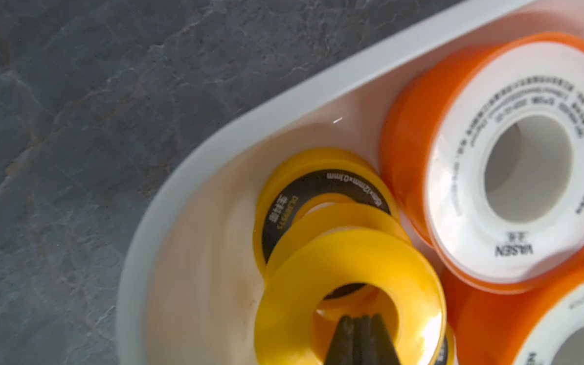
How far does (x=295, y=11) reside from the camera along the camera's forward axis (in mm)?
121

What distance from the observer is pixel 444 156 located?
3.16 inches

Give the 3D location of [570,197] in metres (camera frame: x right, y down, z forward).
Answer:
(0.086, 0.005, 0.088)

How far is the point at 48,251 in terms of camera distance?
0.476 feet

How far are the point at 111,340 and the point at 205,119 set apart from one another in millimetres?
91

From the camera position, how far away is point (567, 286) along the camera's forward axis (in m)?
0.091

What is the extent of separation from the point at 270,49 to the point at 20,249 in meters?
0.113

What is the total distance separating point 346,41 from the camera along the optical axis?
0.406ft

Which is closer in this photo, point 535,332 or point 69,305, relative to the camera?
point 535,332

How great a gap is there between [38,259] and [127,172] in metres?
0.043

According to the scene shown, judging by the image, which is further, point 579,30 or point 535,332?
point 535,332

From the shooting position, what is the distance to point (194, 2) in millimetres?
121

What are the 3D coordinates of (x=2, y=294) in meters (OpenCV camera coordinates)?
(-0.102, 0.036, 0.149)

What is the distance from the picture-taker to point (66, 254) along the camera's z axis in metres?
0.145

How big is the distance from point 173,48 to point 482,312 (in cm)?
14.1

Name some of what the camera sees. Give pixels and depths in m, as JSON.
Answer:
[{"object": "boxed yellow spool", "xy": [300, 334], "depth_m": 0.099}]

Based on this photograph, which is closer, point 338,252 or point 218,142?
point 218,142

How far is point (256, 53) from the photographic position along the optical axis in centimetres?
12.6
